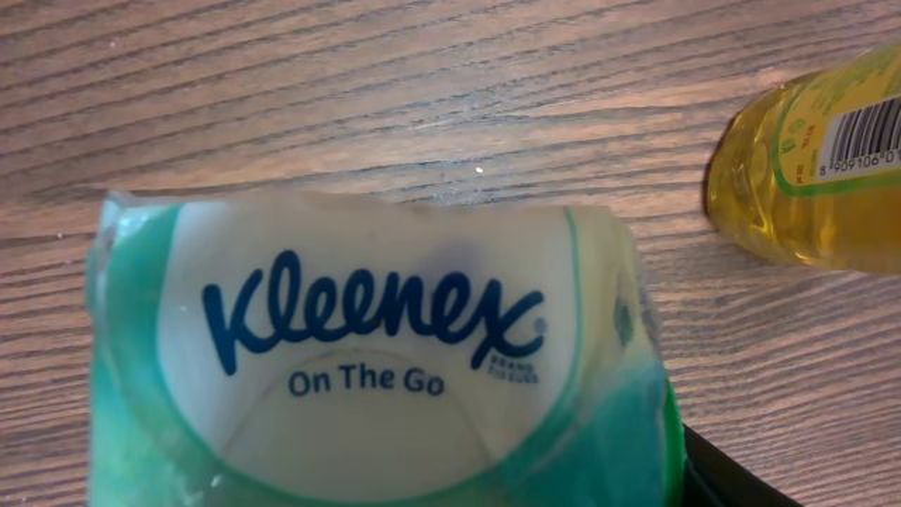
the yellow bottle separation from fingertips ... 10.6 cm
